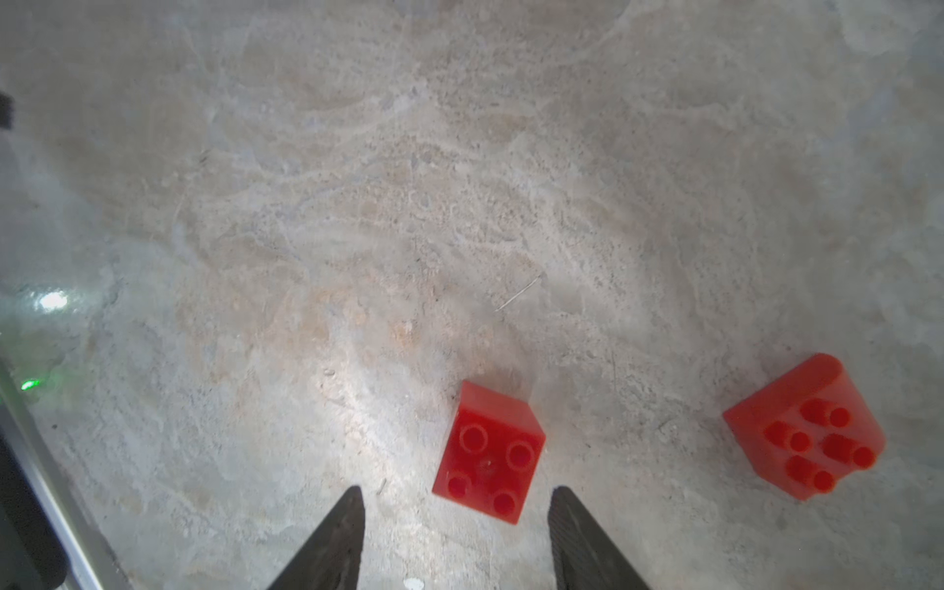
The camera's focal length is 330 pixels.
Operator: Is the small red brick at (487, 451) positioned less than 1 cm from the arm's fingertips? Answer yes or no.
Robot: No.
